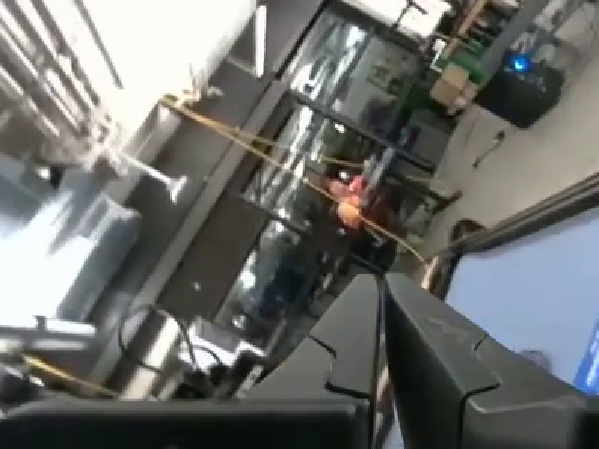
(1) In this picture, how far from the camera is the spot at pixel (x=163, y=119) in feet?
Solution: 16.1 feet
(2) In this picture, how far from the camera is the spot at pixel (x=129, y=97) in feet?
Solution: 13.5 feet
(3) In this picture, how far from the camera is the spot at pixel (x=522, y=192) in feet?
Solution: 10.1 feet
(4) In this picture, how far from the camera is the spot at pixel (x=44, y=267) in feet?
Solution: 12.6 feet
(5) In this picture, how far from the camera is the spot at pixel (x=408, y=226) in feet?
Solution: 16.5 feet
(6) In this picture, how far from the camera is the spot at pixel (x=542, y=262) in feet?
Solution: 1.7 feet
